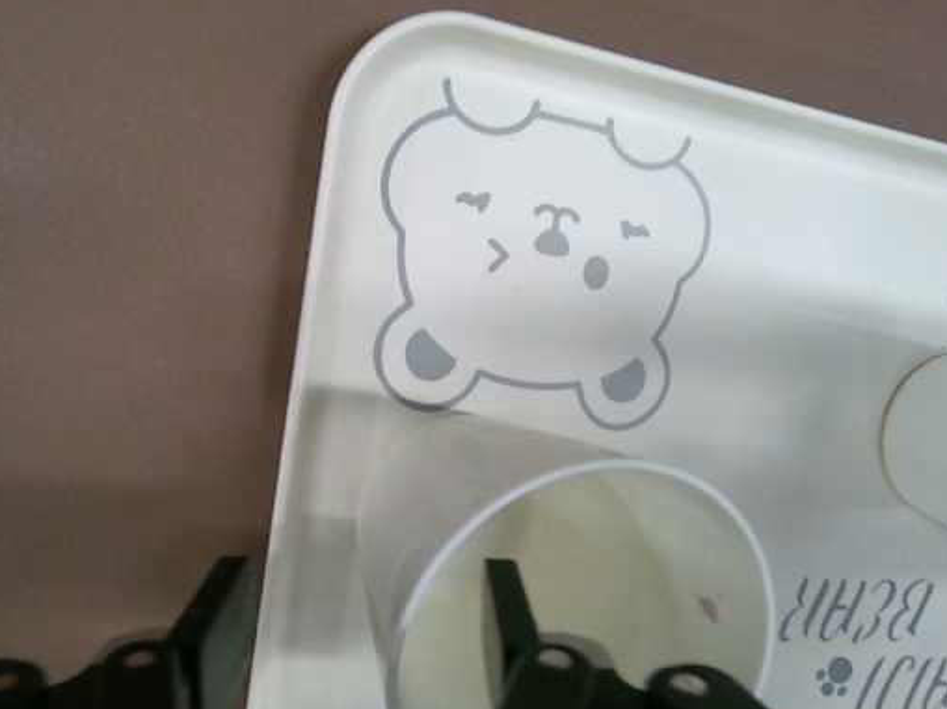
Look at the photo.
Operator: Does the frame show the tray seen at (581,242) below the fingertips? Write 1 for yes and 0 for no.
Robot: 0.
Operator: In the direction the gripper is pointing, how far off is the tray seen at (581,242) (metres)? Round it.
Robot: About 0.05 metres along the axis.
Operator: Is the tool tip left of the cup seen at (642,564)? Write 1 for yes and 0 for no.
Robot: 1
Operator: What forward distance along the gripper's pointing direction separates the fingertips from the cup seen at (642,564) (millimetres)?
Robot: That'd be 15 millimetres.
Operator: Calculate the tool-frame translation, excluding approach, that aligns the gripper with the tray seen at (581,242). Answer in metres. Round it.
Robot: The gripper should go 0.06 metres right and 0.09 metres up.
